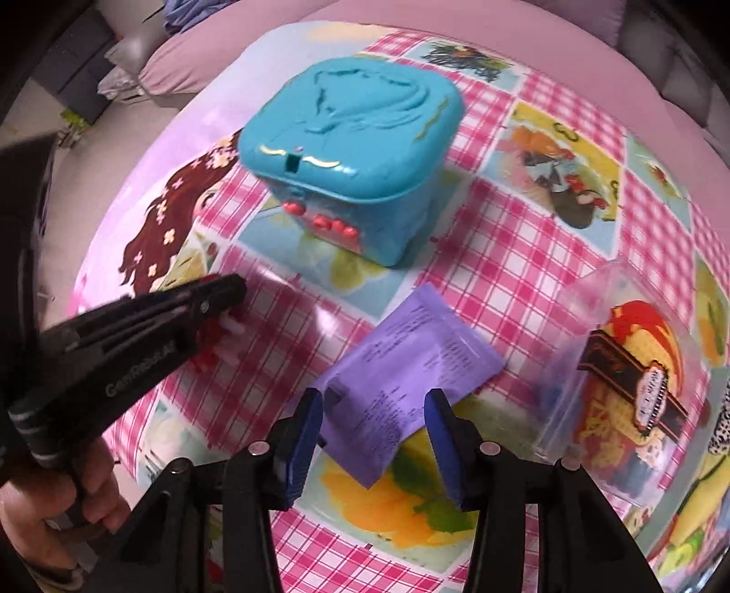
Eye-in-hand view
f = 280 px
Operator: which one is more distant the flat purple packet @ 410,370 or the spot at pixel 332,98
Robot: The flat purple packet @ 410,370.
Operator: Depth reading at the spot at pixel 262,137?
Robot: 7.7 centimeters.
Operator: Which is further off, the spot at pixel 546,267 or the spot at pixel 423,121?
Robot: The spot at pixel 546,267.
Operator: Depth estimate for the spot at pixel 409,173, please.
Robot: 7.3 centimeters.
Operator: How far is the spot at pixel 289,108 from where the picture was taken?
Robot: 7.9 centimeters.
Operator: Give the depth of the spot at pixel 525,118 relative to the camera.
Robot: 15.8 centimeters.
